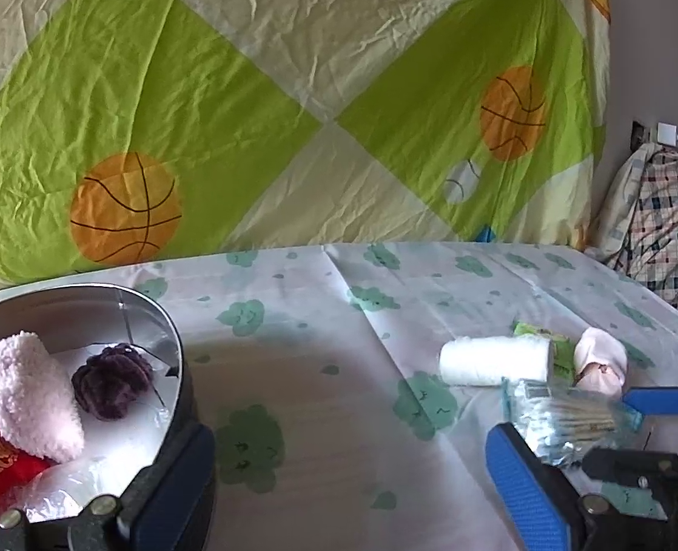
In three-dimensional space, how far apart are the spot at pixel x=148, y=426 and the spot at pixel x=461, y=153?
(1) 33 in
(2) 20 in
2
Depth-wise, how much farther is the spot at pixel x=461, y=153 than the spot at pixel x=637, y=316?
(1) 9 in
(2) 5 in
(3) 14 in
2
Is the spot at pixel x=596, y=432 less than 3.2 in from the camera?
(1) No
(2) Yes
1
Check whether the distance from the camera to the spot at pixel x=434, y=322 exceeds 29 in.
(1) Yes
(2) No
2
Need depth of the spot at pixel x=148, y=426 from the camera.
(1) 5 in
(2) 8 in
2
Kindly provide the distance between the spot at pixel x=434, y=322 and the spot at pixel x=596, y=432.
(1) 5 in
(2) 7 in
2
